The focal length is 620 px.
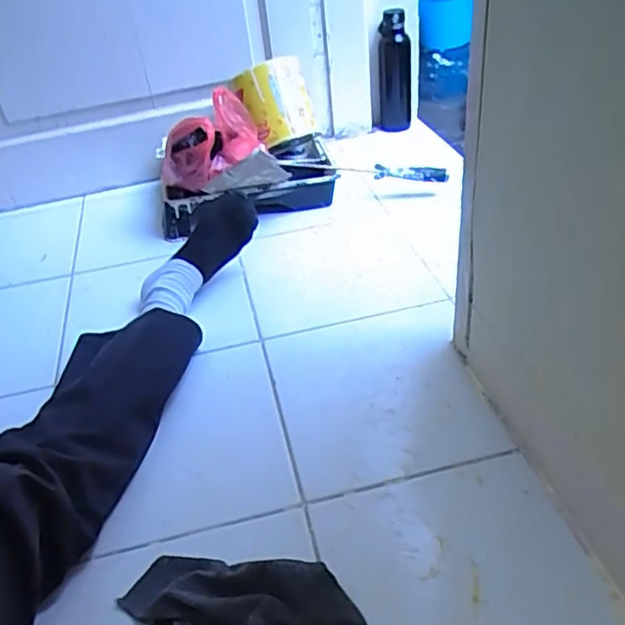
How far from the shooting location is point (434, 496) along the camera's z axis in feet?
2.217

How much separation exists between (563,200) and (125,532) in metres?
0.565

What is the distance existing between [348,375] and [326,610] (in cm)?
33.0

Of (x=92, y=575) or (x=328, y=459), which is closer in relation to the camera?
(x=92, y=575)

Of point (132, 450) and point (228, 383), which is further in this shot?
point (228, 383)

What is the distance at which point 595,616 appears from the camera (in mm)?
560

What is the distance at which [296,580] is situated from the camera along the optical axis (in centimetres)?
57.2

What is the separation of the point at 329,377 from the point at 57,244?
0.776 meters

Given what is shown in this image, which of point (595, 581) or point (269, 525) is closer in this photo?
point (595, 581)

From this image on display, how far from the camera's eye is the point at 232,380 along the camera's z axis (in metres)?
0.861

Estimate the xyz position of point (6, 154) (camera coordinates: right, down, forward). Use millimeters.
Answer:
(-628, -323, 1266)

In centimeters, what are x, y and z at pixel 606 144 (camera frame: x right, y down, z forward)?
(21.1, -12.0, 44.3)

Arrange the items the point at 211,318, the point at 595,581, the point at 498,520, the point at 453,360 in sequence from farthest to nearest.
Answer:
the point at 211,318, the point at 453,360, the point at 498,520, the point at 595,581

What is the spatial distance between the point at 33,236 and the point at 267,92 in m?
0.592

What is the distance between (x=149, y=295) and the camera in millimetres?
911

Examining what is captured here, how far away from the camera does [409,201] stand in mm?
1256

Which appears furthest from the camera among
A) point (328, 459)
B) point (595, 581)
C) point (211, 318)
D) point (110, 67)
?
point (110, 67)

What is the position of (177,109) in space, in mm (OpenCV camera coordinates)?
(-284, -428, 1304)

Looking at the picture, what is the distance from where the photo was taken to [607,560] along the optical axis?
0.586m

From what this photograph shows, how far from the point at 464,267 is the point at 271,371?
30.2cm

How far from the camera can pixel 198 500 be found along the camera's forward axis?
2.352 ft

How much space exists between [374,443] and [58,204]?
3.096 feet

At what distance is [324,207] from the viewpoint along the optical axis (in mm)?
1218
